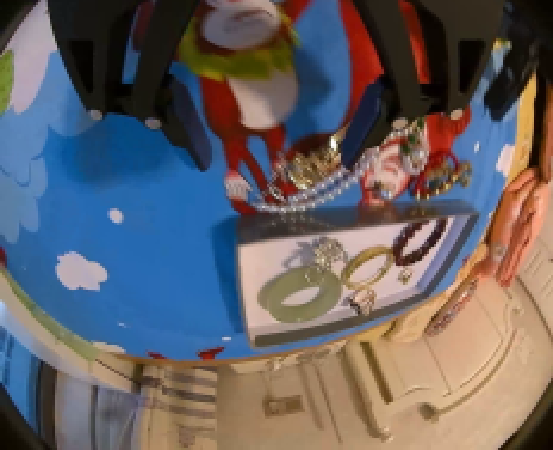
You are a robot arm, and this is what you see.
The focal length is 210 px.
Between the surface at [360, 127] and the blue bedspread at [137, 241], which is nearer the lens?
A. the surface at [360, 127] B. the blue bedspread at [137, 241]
A. the surface at [360, 127]
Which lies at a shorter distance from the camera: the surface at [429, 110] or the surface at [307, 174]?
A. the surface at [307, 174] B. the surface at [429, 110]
B. the surface at [429, 110]
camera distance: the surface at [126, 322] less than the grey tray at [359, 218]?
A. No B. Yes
A. No
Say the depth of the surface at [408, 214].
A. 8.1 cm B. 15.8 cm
B. 15.8 cm
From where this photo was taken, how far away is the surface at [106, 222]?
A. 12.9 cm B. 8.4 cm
A. 12.9 cm
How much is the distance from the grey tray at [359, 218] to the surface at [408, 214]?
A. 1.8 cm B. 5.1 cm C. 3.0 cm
B. 5.1 cm
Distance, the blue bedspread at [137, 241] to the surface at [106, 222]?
3.2 cm
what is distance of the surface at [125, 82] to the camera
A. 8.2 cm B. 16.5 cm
A. 8.2 cm
